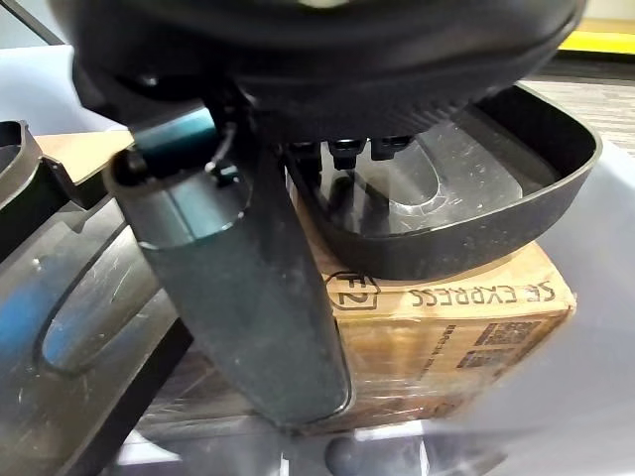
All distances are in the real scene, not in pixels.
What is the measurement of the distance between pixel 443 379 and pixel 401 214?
11.5 centimetres

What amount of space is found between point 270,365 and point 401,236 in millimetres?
69

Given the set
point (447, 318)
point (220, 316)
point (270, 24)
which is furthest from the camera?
point (447, 318)

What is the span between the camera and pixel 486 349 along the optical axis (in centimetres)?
16.2

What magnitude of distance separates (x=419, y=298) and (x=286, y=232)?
0.094m

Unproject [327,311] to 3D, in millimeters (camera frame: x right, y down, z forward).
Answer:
(3, 18, 84)

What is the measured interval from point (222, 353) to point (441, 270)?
0.330 feet

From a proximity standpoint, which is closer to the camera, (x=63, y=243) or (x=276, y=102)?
(x=276, y=102)

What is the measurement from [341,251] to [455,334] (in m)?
0.071

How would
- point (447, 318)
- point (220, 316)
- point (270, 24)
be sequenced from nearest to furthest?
point (270, 24) < point (220, 316) < point (447, 318)

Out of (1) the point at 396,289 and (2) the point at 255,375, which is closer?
(2) the point at 255,375

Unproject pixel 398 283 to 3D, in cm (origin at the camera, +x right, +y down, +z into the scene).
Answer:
(3.9, 1.7, 14.2)

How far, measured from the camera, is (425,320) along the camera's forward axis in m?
0.137

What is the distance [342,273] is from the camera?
0.144 meters

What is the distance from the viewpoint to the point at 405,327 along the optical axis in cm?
14.0

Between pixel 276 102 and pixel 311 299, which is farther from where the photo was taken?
pixel 311 299

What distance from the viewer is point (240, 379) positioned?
0.077 metres

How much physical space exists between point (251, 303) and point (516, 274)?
5.46 inches

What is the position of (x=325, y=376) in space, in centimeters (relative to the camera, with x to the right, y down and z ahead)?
(0.3, 3.7, 8.7)

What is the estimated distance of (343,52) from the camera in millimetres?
44

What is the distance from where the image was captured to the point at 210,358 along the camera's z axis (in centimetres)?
7.3

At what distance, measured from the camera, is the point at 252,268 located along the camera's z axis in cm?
6.1

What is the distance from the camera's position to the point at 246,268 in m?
0.060
